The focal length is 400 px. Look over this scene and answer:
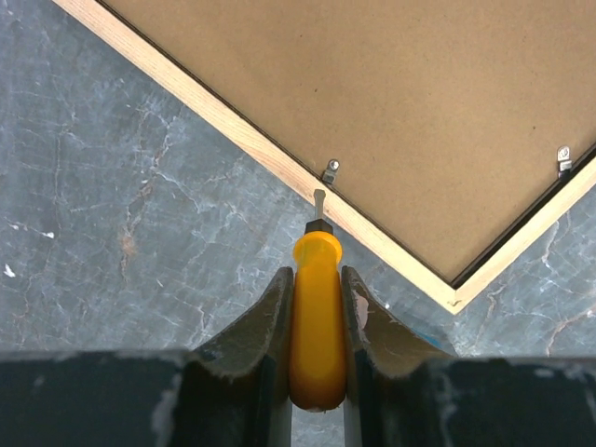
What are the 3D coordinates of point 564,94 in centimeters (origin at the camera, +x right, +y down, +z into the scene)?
(16.8, -8.1, 24.1)

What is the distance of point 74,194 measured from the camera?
29.4 centimetres

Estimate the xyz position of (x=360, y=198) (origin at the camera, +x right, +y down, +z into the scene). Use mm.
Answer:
(43, -17, 273)

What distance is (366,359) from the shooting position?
0.067 meters

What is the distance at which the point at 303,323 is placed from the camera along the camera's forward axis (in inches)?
4.36

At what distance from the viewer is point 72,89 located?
0.270 meters

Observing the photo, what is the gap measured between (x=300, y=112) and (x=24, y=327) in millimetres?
280

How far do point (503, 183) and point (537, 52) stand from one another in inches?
3.24

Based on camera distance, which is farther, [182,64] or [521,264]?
[521,264]

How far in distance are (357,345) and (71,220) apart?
0.933 feet

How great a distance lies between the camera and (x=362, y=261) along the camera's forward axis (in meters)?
0.299

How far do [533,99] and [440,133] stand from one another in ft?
0.198

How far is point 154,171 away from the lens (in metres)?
0.285

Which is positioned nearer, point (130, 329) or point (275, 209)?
point (275, 209)

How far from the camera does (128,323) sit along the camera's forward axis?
328 millimetres

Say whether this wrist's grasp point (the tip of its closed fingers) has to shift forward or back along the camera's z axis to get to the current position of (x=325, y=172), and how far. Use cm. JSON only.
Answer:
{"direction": "forward", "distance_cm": 11.8}

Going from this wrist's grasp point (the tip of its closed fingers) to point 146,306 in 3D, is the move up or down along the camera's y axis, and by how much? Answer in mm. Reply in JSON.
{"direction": "down", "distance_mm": 46}

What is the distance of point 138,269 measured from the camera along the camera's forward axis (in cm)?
31.1

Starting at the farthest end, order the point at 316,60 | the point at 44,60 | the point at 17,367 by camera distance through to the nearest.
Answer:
the point at 44,60 → the point at 316,60 → the point at 17,367

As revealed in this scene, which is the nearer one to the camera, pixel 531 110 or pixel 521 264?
pixel 531 110

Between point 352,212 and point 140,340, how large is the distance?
204mm

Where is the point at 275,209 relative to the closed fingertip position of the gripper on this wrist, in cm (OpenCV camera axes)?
(-2.4, -2.9, 14.0)

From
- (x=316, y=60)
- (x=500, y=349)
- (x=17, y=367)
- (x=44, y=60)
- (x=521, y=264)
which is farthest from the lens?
(x=500, y=349)

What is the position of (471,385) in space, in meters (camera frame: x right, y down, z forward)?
(0.014, 0.013, 0.032)

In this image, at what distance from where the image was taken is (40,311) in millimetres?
328

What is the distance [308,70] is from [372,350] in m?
0.209

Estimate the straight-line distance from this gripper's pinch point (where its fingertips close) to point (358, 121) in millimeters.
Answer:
138
